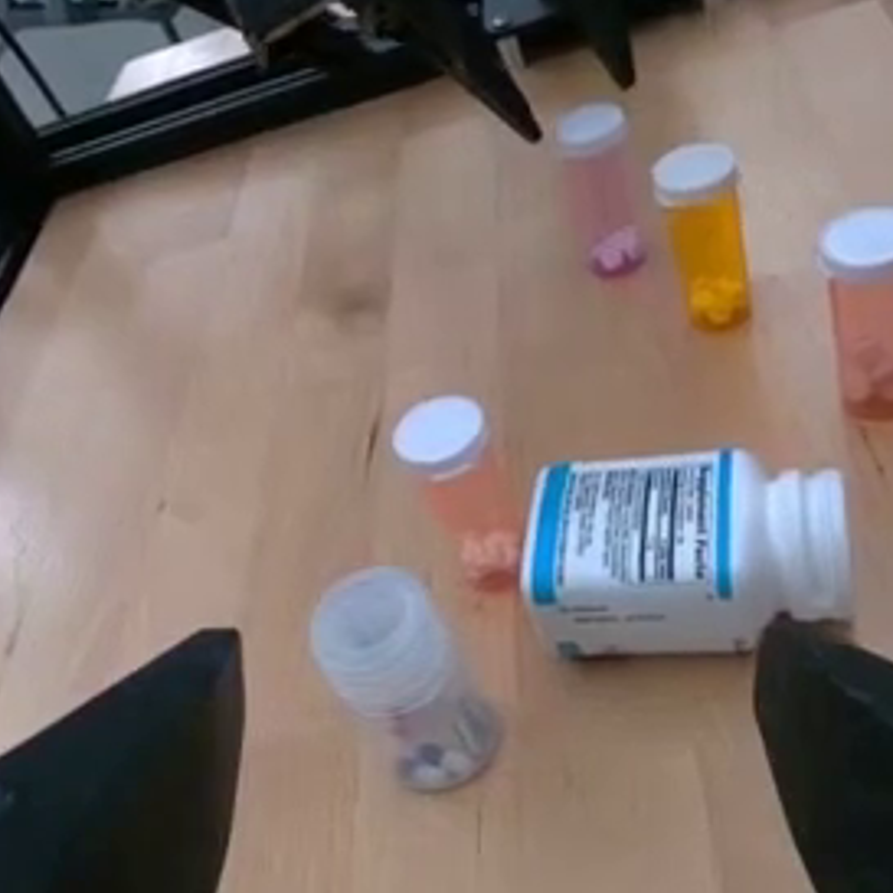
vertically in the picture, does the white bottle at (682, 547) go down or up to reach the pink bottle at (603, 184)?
up
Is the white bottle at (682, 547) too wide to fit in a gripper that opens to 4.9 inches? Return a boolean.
false
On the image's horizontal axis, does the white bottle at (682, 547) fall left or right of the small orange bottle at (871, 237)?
left
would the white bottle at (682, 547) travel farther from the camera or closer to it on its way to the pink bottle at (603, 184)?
farther
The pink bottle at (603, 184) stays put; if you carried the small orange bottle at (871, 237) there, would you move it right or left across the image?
left
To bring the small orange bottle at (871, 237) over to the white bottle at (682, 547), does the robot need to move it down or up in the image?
down
